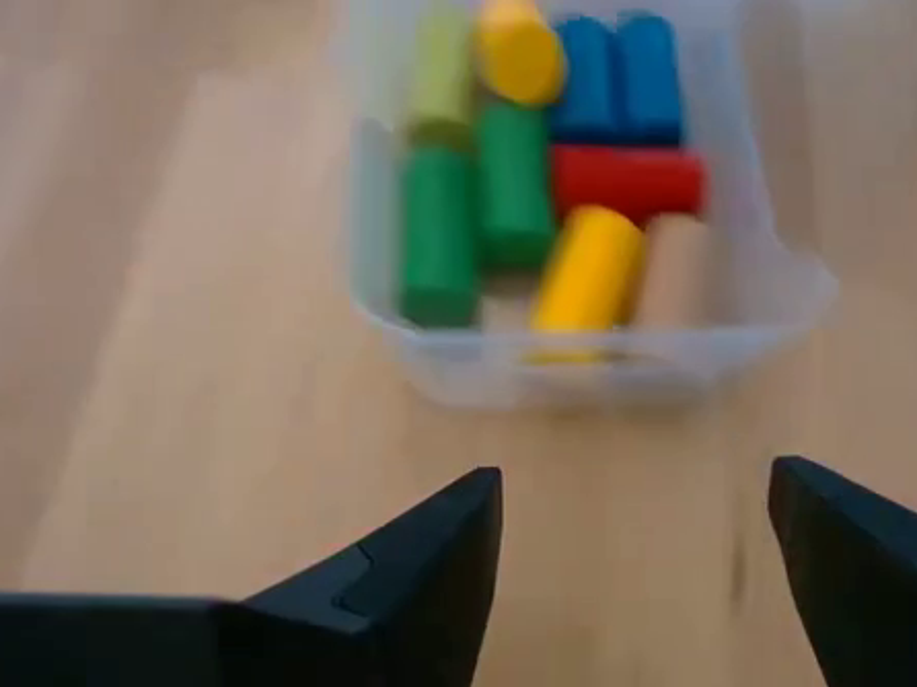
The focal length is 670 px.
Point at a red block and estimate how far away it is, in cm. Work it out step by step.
Pixel: (636, 182)
Edge pixels: (554, 183), (704, 189)
Size in pixels = √((704 - 554)² + (189 - 183)²) = 150 px
Real size ≈ 6.0 cm
Depth = focal length × real size / size in pixels = 670 × 6.0 / 150 = 26.8 cm
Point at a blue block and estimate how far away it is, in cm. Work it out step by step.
Pixel: (644, 33)
Edge pixels: (619, 82), (676, 77)
Size in pixels = √((676 - 619)² + (82 - 77)²) = 57 px
Real size ≈ 2.5 cm
Depth = focal length × real size / size in pixels = 670 × 2.5 / 57 = 29.4 cm
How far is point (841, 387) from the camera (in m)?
0.270
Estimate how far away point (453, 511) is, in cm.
8.1
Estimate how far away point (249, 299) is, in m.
0.257
